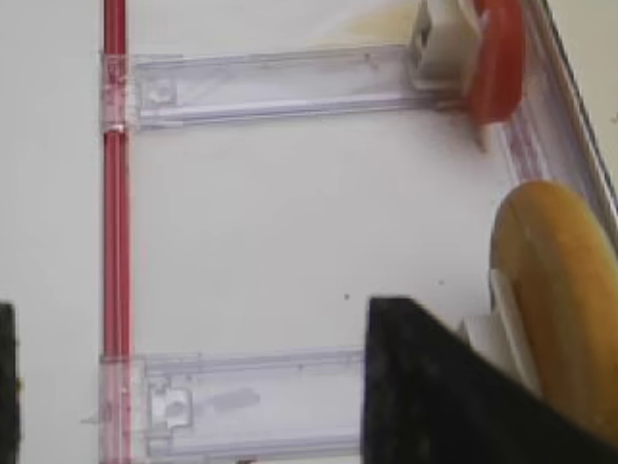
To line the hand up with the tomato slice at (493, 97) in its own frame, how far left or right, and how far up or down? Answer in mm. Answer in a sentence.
Aligning the claw with the tomato slice at (493, 97) in the gripper's frame takes 122 mm to the right and 45 mm down.

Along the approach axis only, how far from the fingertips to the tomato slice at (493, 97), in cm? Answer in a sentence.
Depth-wise, along the approach, the tomato slice at (493, 97) lies in front of the fingers by 24.6 cm.

